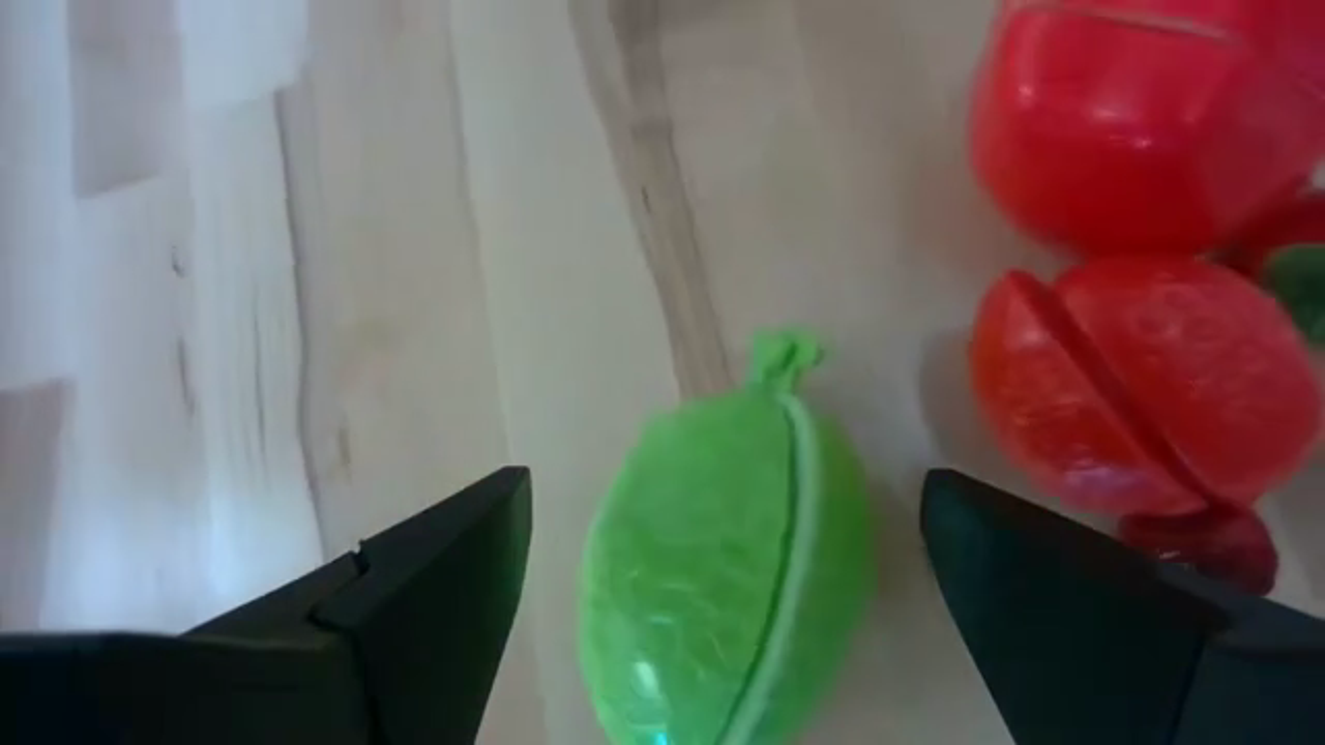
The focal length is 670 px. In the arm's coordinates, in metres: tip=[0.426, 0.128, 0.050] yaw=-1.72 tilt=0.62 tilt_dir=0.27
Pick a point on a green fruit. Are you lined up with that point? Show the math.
Green fruit: pixel (729, 555)
Where the gripper would land, going straight down: (730, 496)
Gap right in the image ~ 0.000 m
Gap up in the image ~ -0.009 m
Image right, in the arm's axes = (cos(yaw), sin(yaw)) = (cos(-1.72), sin(-1.72)) = (-0.149, -0.989)
Image up, in the arm's axes = (-sin(yaw), cos(yaw)) = (0.989, -0.149)
Move = gap right * image right + gap up * image up = 0.000 * (-0.149, -0.989) + (-0.009) * (0.989, -0.149) = (-0.009, 0.001) m
Target = tip + move = (0.426, 0.128) + (-0.009, 0.001) = (0.417, 0.129) m
Length of the move = sqrt((-0.009)**2 + 0.001**2) = 0.009 m
Lined up (within 0.02 m)? 0.009 < 0.02, so yes
